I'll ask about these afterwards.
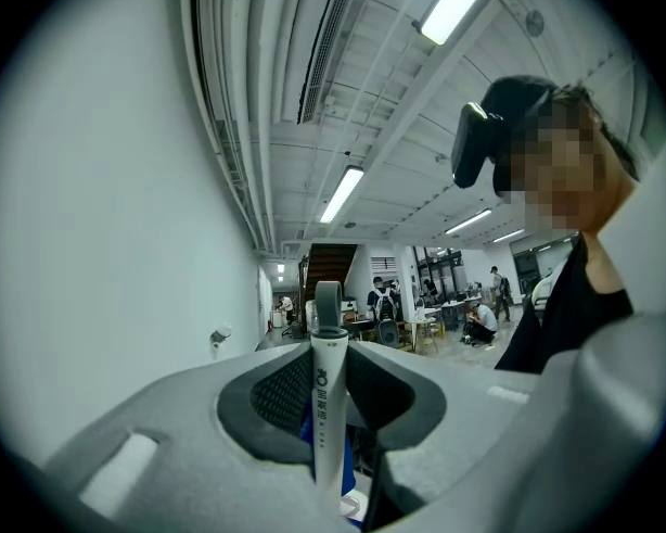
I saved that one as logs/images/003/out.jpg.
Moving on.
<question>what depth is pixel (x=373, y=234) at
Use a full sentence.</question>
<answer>Pixel (x=373, y=234) is at a depth of 4.14 m.</answer>
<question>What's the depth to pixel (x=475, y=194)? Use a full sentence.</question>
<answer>The camera depth at pixel (x=475, y=194) is 2.48 m.</answer>
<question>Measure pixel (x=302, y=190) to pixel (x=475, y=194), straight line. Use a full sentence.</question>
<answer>Pixel (x=302, y=190) and pixel (x=475, y=194) sit about 3.29 m from each other.</answer>
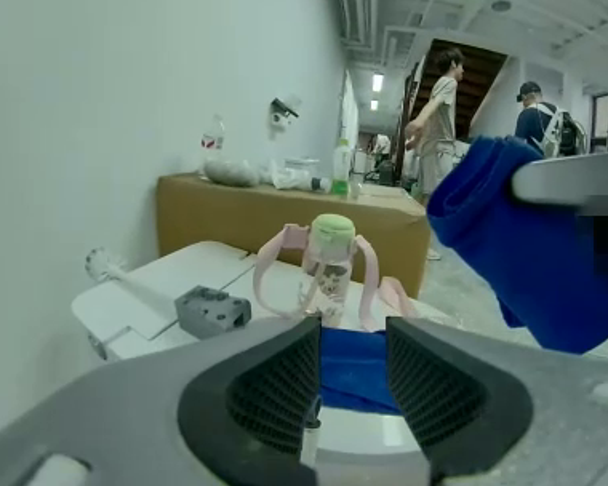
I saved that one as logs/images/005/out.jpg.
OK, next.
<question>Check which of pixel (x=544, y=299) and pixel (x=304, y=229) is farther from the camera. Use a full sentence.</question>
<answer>Of pixel (x=544, y=299) and pixel (x=304, y=229), the camera is farther from pixel (x=304, y=229).</answer>
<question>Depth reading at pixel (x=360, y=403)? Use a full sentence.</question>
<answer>Along the camera's viewing axis, pixel (x=360, y=403) is 0.27 m out.</answer>
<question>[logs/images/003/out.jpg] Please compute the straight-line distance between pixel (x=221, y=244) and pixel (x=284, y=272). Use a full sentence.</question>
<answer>From pixel (x=221, y=244) to pixel (x=284, y=272) it is 2.96 m.</answer>
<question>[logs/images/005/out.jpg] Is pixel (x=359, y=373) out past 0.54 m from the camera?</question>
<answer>no</answer>
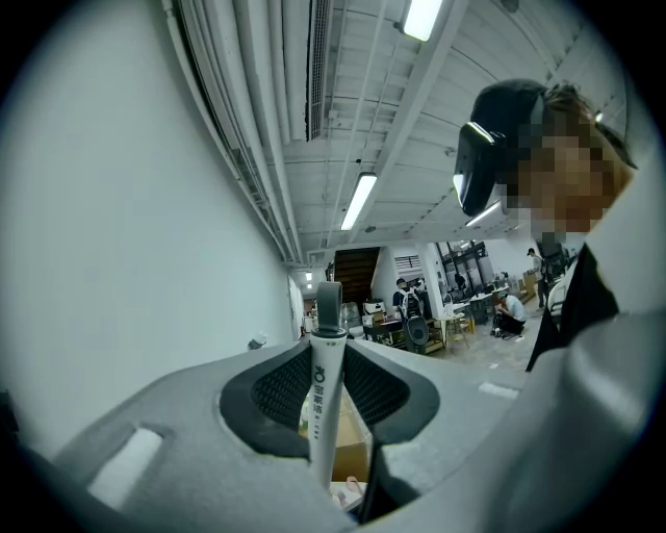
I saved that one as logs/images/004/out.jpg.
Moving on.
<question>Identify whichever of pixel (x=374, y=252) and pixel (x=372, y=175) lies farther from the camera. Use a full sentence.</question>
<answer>Given pixel (x=374, y=252) and pixel (x=372, y=175), the farther one from the lens is pixel (x=374, y=252).</answer>
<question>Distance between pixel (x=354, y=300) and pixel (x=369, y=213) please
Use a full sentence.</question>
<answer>A straight line from pixel (x=354, y=300) to pixel (x=369, y=213) would be 2.50 m long.</answer>
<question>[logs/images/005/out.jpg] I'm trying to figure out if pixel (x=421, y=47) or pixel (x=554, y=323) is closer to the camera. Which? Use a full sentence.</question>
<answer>Checking pixel (x=421, y=47) against pixel (x=554, y=323), the one with less depth is pixel (x=554, y=323).</answer>
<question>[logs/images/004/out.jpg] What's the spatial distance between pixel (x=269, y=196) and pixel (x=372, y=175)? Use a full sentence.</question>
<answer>distance from pixel (x=269, y=196) to pixel (x=372, y=175) is roughly 1.12 m</answer>
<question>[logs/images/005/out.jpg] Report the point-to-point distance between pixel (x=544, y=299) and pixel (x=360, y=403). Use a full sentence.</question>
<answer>The estimated distance from pixel (x=360, y=403) to pixel (x=544, y=299) is 0.24 m.</answer>
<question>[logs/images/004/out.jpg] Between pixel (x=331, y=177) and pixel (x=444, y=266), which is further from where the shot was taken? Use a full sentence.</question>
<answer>Of pixel (x=444, y=266) and pixel (x=331, y=177), the camera is farther from pixel (x=444, y=266).</answer>
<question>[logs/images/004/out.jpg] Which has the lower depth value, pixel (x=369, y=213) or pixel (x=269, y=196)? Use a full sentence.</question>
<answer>When pixel (x=369, y=213) and pixel (x=269, y=196) are compared by distance to the camera, the closer is pixel (x=269, y=196).</answer>
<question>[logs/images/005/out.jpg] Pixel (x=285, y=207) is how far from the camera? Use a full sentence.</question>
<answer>The estimated depth of pixel (x=285, y=207) from the camera is 0.62 m.</answer>
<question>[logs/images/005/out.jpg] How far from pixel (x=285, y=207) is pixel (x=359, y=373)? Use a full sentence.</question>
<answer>The Euclidean distance from pixel (x=359, y=373) to pixel (x=285, y=207) measures 0.42 m.</answer>
